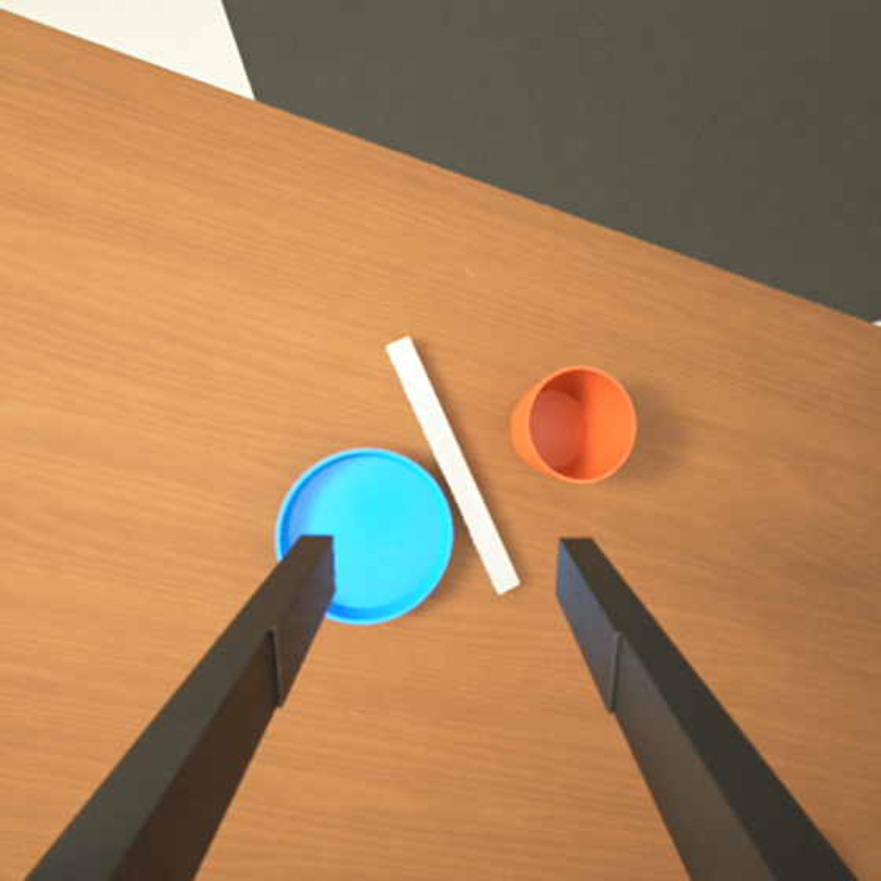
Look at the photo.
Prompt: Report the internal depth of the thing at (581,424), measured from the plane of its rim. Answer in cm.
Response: roughly 4.2 cm

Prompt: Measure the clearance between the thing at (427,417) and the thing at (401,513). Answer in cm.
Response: roughly 0.8 cm

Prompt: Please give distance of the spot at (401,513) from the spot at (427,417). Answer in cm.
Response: roughly 6.1 cm

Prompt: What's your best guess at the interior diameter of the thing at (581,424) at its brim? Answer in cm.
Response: roughly 6.2 cm

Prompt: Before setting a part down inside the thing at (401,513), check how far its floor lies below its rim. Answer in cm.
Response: roughly 1.2 cm

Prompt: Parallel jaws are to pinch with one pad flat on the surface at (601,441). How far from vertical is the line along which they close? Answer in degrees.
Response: roughly 81 degrees

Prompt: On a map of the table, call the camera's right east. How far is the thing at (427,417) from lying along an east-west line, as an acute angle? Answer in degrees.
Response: roughly 65 degrees

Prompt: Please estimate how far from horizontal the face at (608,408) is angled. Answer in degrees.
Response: roughly 83 degrees

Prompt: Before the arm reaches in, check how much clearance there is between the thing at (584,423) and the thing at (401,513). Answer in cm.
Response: roughly 5.4 cm

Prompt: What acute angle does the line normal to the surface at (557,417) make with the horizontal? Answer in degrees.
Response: roughly 90 degrees

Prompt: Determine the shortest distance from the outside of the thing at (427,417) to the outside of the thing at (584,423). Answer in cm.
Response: roughly 3.4 cm

